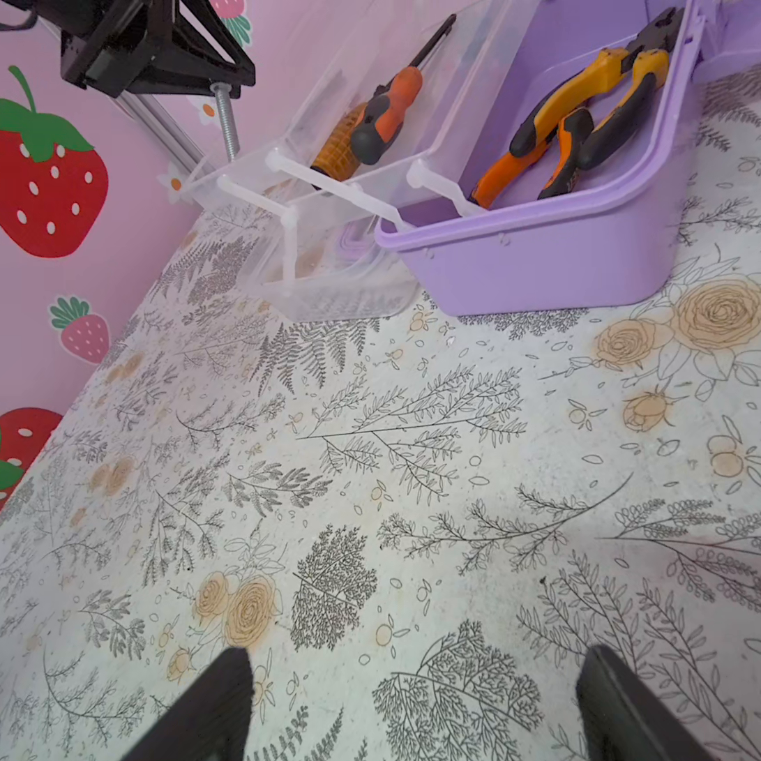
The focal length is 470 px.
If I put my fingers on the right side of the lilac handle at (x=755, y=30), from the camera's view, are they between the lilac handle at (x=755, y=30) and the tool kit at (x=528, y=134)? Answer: No.
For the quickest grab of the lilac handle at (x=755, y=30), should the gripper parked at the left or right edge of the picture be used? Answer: Right.
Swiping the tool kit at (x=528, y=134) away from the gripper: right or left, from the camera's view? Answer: Right.
